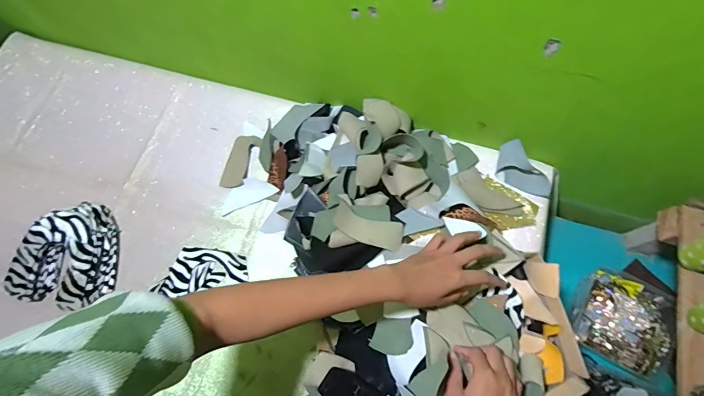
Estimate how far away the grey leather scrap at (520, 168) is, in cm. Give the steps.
Edges: (507, 142), (548, 198)
True size ≈ 12.5 cm
Size in the image = √((548 − 507)² + (198 − 142)²) = 69 px
Focal length ≈ 370 px
Depth = focal length × true size ÷ size in the image = 370 × 12.5 ÷ 69 = 67.0 cm
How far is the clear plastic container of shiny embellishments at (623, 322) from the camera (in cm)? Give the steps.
Edges: (576, 308), (672, 352)
True size ≈ 19.4 cm
Size in the image = √((672 − 576)² + (352 − 308)²) = 106 px
Depth = focal length × true size ÷ size in the image = 370 × 19.4 ÷ 106 = 67.7 cm
